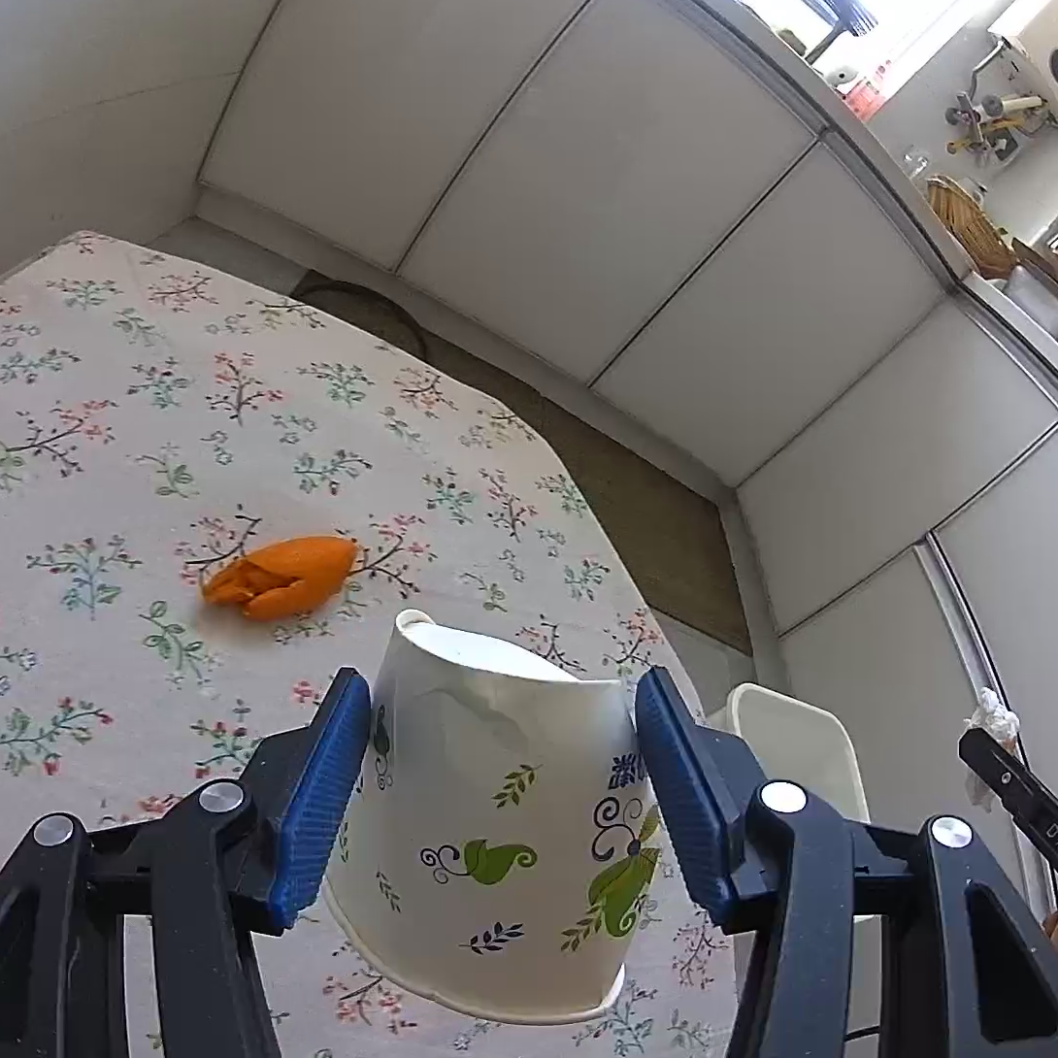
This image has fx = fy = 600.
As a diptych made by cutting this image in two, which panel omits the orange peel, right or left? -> Right
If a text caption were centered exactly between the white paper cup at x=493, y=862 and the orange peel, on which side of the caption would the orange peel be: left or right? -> Left
